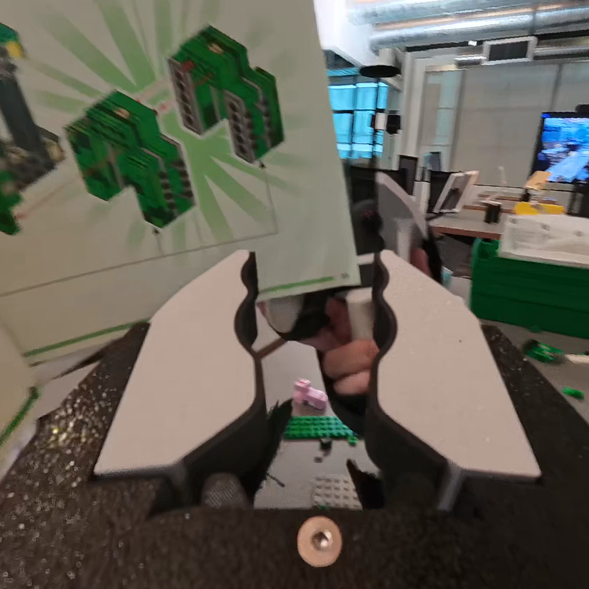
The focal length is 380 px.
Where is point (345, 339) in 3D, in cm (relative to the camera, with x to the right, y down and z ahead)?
(3.5, 2.9, 25.3)

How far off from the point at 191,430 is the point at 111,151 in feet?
0.46

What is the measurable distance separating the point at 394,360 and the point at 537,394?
2.9 centimetres

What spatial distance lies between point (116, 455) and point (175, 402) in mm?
13

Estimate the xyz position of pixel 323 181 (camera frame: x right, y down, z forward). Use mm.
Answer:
(14, -54, 175)

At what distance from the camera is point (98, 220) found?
0.17 m

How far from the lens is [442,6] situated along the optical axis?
4169 millimetres

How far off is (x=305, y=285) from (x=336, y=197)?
4.5cm

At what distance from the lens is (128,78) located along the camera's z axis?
157 mm

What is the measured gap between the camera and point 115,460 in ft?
0.22

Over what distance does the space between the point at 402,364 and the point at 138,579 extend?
0.06 metres

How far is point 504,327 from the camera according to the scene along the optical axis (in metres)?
0.69

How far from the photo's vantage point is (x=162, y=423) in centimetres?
7.1

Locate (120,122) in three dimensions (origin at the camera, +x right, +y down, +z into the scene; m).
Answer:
(-0.073, -0.073, 0.161)

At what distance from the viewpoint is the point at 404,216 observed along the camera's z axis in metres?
0.19

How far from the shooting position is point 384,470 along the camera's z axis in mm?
77

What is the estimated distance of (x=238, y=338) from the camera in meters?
0.09
